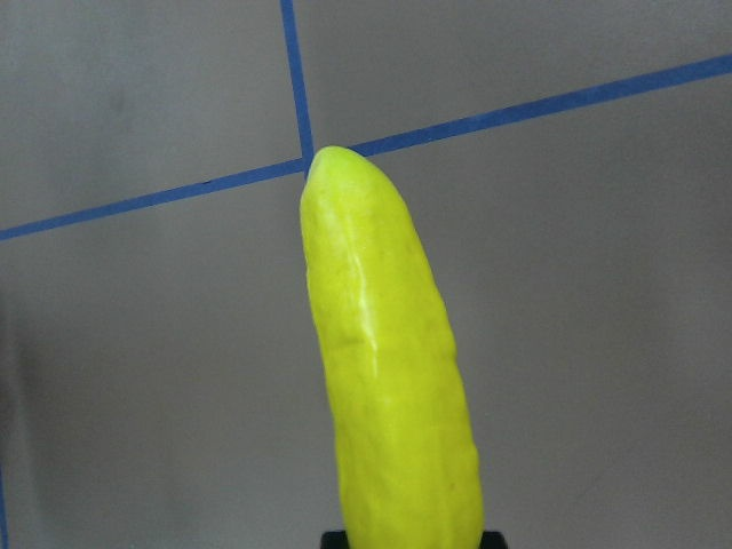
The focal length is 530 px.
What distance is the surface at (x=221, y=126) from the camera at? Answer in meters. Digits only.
0.417
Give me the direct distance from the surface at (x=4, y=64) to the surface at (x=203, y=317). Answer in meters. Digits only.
0.345
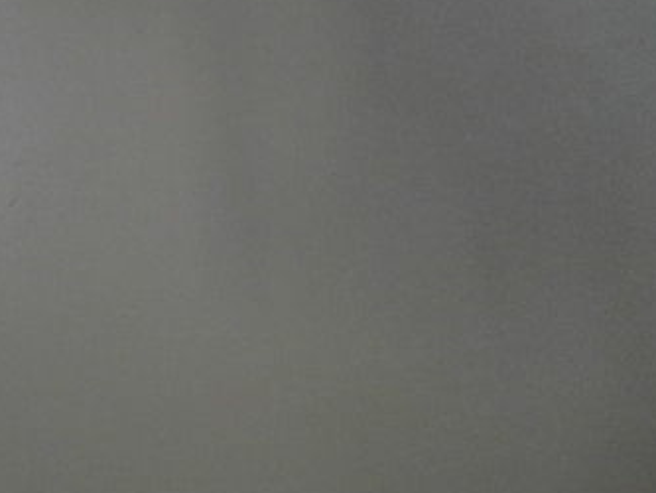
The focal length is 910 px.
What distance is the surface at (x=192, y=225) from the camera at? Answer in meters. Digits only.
0.412
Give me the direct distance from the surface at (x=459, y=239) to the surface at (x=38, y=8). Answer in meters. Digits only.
0.264
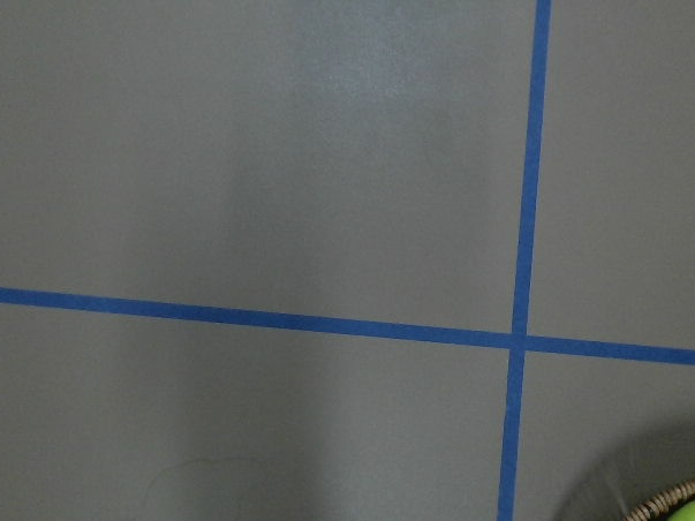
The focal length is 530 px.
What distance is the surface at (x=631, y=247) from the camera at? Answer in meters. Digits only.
0.352
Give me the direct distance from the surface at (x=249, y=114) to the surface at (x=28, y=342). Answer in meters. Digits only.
0.209
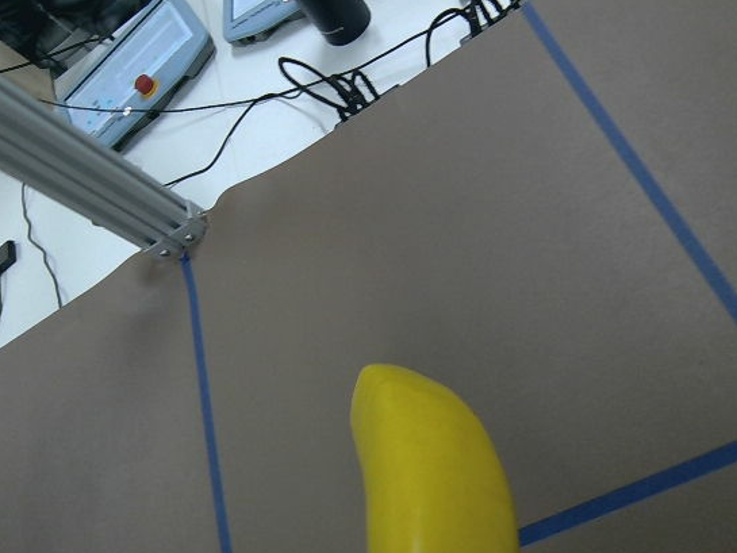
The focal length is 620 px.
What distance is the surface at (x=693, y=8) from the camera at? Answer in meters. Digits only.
0.457
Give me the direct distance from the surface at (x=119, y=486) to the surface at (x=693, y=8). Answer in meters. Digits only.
0.610
